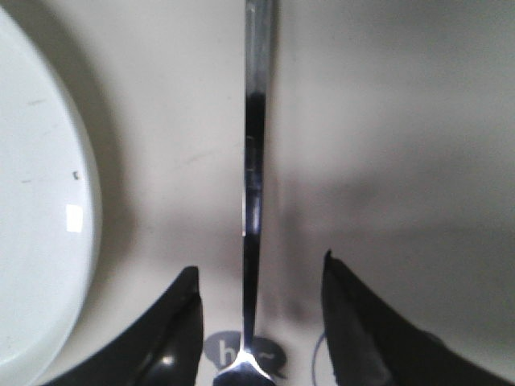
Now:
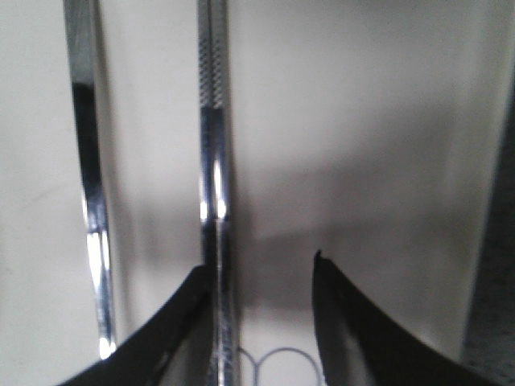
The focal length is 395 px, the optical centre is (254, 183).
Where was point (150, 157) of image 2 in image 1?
[304, 128]
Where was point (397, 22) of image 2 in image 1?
out of view
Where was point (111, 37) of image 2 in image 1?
[285, 13]
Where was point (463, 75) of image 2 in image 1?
out of view
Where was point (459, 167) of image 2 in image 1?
out of view
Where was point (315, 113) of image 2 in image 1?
[478, 96]
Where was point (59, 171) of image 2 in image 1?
[215, 137]
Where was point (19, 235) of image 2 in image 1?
[166, 195]
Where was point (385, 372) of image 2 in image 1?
on the gripper
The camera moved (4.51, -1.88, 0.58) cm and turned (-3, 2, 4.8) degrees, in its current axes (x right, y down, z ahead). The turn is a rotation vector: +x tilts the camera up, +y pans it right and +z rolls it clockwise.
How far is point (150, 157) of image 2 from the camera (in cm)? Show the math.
Match in image 1: (304, 128)
Lens distortion: small
Without the rotation = (304, 128) rotated by (3, -2, -4.8) degrees = (285, 104)
Disparity in x = 285 - 150 = 135 px
Pixels from centre = 285 - 254 = 31 px
Depth = (focal length · move right - pixels from centre · move ahead) / disparity = (395 · 4.51 - 31 · 0.58) / 135 = (1781.45 - 17.98) / 135 = 1763.47 / 135 = 13.1 cm
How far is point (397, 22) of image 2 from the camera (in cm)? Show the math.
Match in image 1: out of view, so can't triangulate
Depth ≈ 11.4 cm
